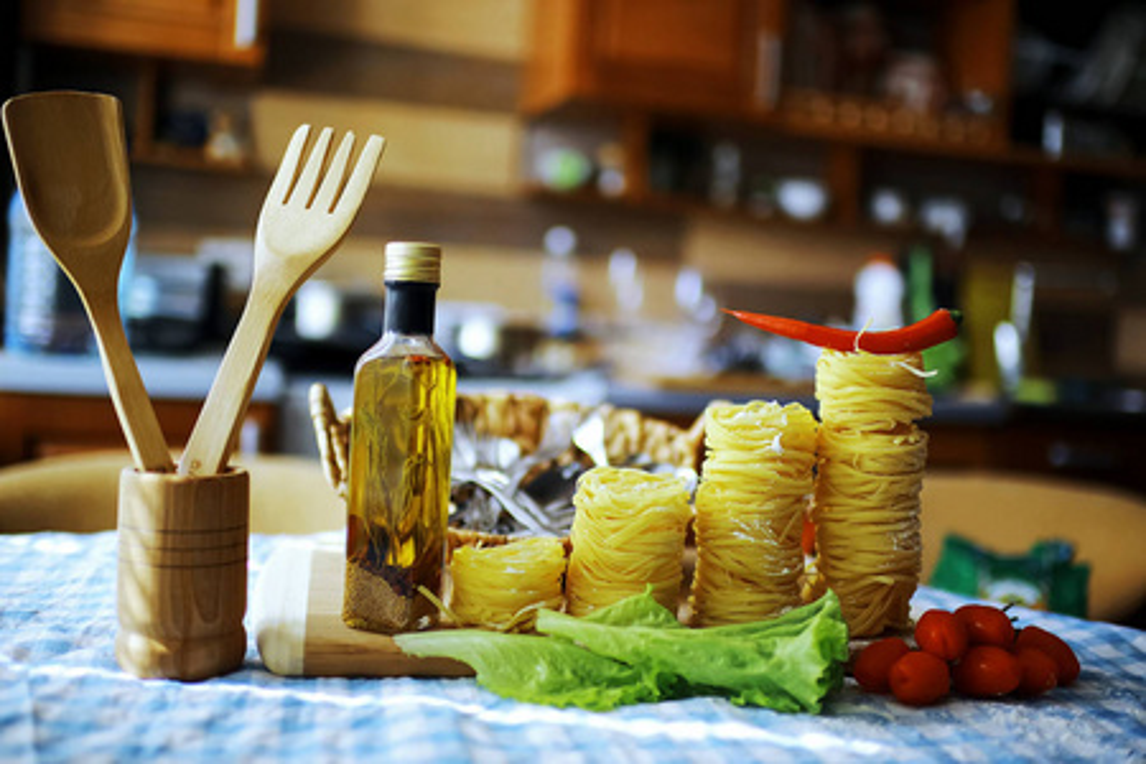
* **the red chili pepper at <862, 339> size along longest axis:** 0.13 m
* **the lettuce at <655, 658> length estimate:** 0.22 m
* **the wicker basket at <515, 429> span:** 0.26 m
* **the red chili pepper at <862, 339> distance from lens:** 0.85 m
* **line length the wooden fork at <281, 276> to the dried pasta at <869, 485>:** 0.33 m
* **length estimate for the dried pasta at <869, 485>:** 0.15 m
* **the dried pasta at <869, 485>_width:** 0.06 m
